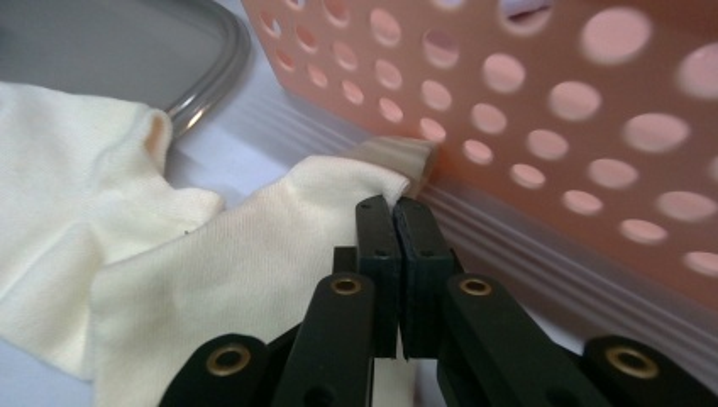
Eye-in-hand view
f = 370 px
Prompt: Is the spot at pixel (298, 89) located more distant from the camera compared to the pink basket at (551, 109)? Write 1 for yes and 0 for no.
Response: 1

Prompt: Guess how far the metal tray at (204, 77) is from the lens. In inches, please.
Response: 6.3

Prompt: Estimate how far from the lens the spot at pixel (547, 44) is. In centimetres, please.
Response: 6.6

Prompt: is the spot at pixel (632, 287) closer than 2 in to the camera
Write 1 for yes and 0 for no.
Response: 0

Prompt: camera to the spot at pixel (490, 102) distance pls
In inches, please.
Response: 3.4

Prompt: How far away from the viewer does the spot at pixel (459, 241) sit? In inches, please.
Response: 4.7

